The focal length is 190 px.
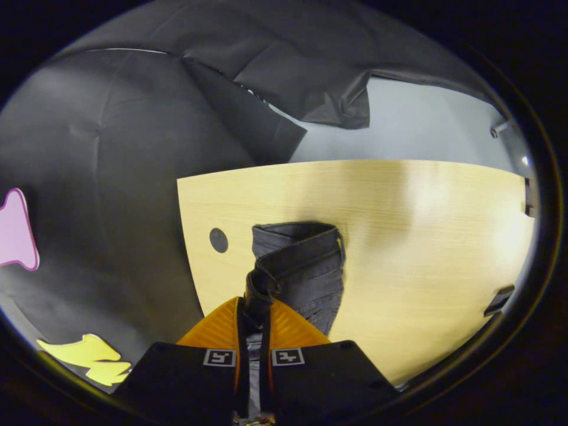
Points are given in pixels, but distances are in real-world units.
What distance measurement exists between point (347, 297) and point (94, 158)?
515 mm

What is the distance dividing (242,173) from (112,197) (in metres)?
0.266

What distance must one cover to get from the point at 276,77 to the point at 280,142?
1.366 feet

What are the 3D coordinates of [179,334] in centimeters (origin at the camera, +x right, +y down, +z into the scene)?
(-25.7, 36.8, 34.5)

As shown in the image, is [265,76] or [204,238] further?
[265,76]

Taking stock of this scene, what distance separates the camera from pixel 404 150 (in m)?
0.729

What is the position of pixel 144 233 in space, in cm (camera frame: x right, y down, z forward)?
(-28.6, 4.7, 31.3)

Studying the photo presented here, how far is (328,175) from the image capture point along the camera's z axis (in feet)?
0.717

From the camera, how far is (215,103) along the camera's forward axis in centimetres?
44.6

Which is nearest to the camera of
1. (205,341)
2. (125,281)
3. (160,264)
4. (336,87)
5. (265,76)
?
(205,341)

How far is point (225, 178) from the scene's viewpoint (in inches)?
12.17

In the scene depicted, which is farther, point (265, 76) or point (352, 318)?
point (265, 76)

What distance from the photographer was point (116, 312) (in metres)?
0.225

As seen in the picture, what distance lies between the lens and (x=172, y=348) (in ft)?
0.168

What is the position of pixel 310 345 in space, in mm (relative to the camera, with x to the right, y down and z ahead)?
(17, 74, 73)

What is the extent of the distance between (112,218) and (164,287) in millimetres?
213

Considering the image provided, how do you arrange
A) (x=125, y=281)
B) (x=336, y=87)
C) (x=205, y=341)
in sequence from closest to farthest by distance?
(x=205, y=341) → (x=125, y=281) → (x=336, y=87)

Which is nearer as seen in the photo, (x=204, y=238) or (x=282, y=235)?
(x=282, y=235)

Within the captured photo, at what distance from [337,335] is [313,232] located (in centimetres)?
21.5

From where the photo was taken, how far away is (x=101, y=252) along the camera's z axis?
0.748 ft

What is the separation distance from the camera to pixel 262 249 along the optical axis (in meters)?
0.295

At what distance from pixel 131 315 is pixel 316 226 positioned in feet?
1.423

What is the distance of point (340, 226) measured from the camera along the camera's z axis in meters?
0.225
